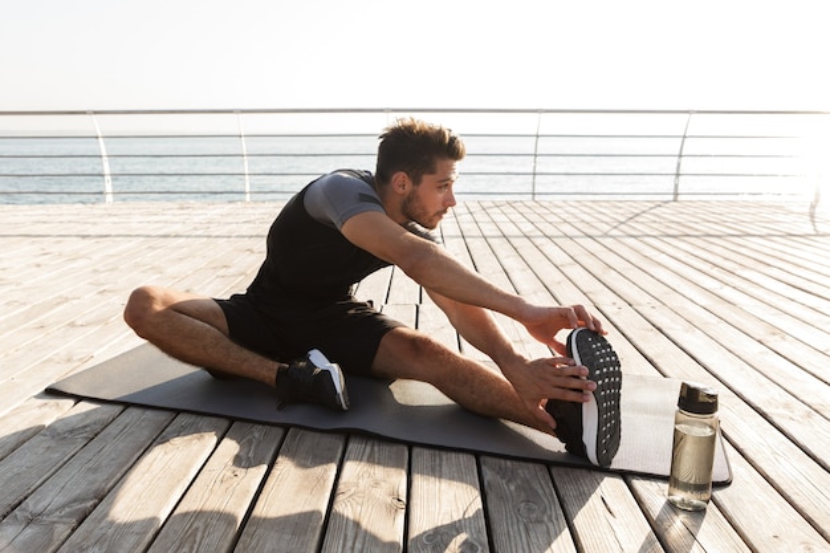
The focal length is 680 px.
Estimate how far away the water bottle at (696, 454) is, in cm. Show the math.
Edge pixels: (701, 384), (687, 511)
True size ≈ 25.8 cm
Size in pixels = √((701 − 687)² + (511 − 384)²) = 128 px
Distance = focal length × true size ÷ size in pixels = 680 × 25.8 ÷ 128 = 137.1 cm
